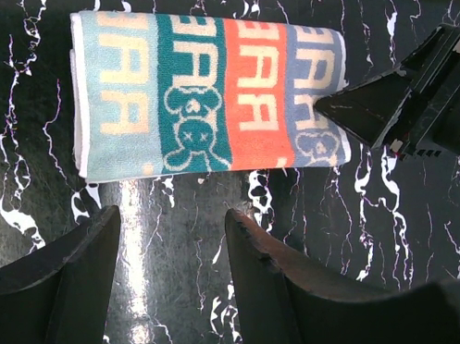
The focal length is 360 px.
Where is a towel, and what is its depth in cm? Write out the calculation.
Pixel: (180, 93)
Edges: (206, 18), (213, 171)
Size in pixels = sqrt((213 - 206)^2 + (171 - 18)^2) = 153 px
True size: about 13.1 cm
Distance = focal length * true size / size in pixels = 360 * 13.1 / 153 = 30.8 cm
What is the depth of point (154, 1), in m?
0.317
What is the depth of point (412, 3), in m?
0.411
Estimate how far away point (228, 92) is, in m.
0.318
